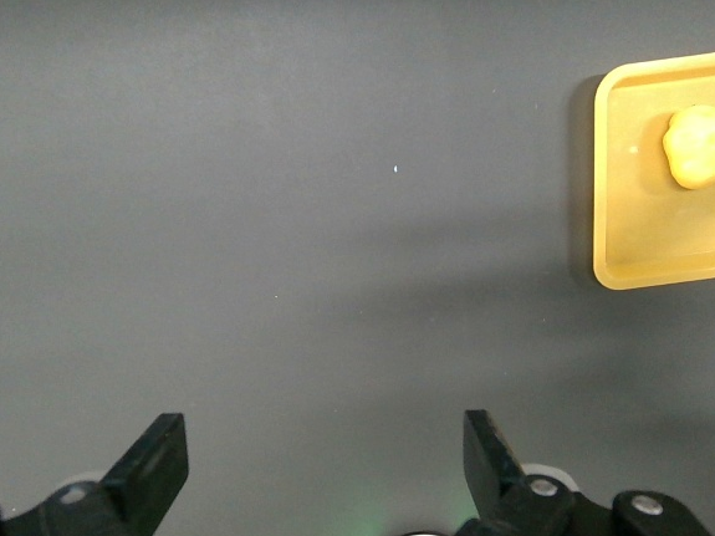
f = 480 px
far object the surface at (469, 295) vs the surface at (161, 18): the surface at (469, 295)
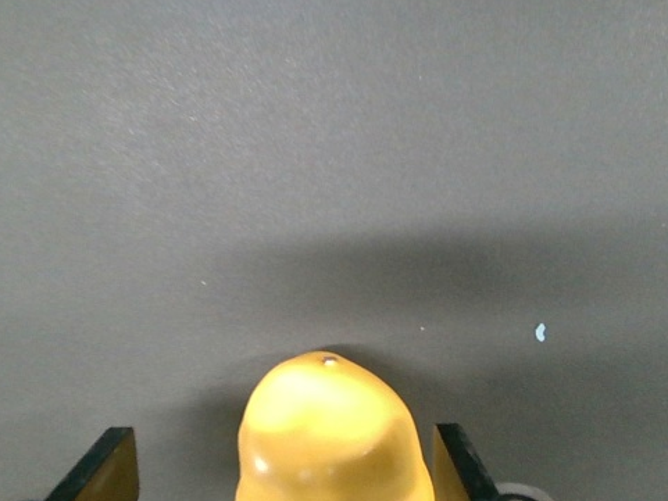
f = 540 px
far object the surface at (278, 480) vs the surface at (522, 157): the surface at (522, 157)
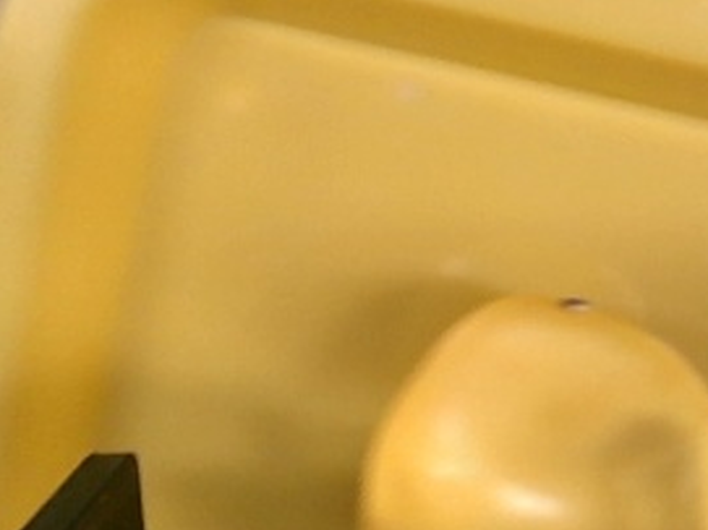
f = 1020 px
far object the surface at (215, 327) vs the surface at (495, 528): the surface at (215, 327)
